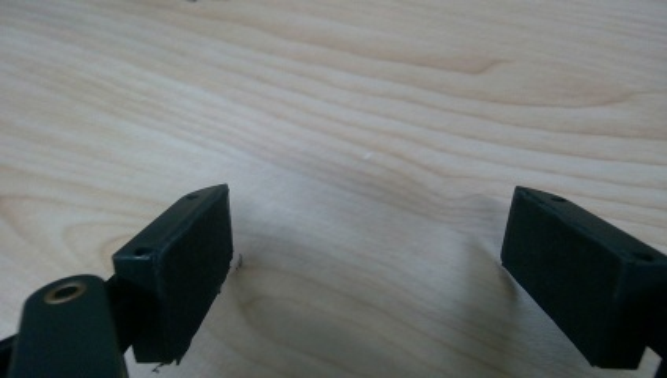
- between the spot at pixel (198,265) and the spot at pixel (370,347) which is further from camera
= spot at pixel (370,347)
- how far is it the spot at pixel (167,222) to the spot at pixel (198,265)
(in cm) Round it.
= 1
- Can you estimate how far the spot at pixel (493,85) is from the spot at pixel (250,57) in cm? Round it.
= 11
